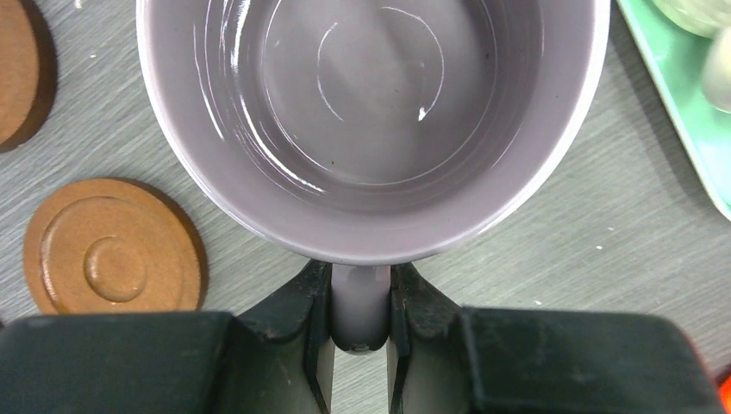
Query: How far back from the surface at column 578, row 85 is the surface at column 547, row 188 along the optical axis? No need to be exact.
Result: approximately 5 inches
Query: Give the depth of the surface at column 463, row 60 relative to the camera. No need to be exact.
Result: approximately 6 inches
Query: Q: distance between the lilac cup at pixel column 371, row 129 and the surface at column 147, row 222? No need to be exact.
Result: approximately 6 inches
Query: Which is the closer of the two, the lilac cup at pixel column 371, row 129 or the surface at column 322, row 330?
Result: the surface at column 322, row 330
